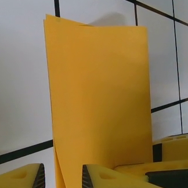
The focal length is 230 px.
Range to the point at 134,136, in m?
0.181 metres
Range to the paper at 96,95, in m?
0.158 metres
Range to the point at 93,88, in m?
0.155 metres
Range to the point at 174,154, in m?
0.204 metres
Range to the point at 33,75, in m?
0.115 metres
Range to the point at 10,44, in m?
0.105 metres
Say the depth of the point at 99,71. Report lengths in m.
0.160 metres
